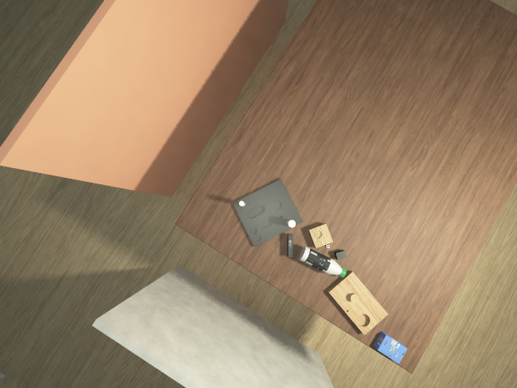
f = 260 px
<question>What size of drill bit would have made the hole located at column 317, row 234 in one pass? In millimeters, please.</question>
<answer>27</answer>
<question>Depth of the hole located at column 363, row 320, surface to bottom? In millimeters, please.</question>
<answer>12</answer>
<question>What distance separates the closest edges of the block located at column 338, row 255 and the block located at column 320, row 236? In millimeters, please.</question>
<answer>36</answer>
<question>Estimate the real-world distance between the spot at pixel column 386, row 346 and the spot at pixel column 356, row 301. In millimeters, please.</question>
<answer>164</answer>
